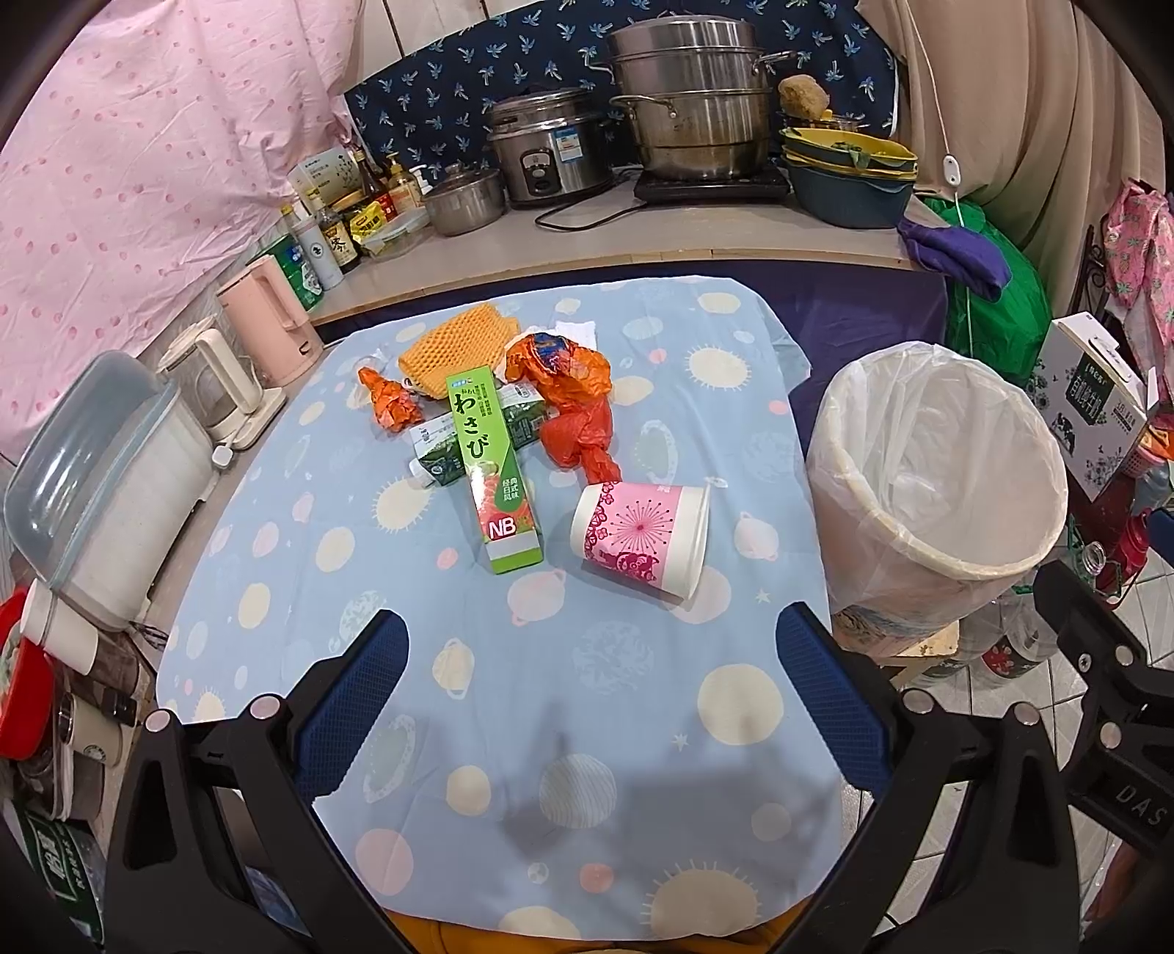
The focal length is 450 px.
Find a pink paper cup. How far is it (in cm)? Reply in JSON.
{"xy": [640, 533], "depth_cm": 27.8}
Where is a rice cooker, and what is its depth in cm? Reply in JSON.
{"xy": [547, 147], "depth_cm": 72.7}
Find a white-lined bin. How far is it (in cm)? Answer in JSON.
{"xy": [938, 478], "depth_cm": 41.8}
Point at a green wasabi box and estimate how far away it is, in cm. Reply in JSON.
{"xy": [493, 470], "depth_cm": 33.6}
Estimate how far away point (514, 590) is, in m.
0.320
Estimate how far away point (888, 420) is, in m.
0.398
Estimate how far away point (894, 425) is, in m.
0.401
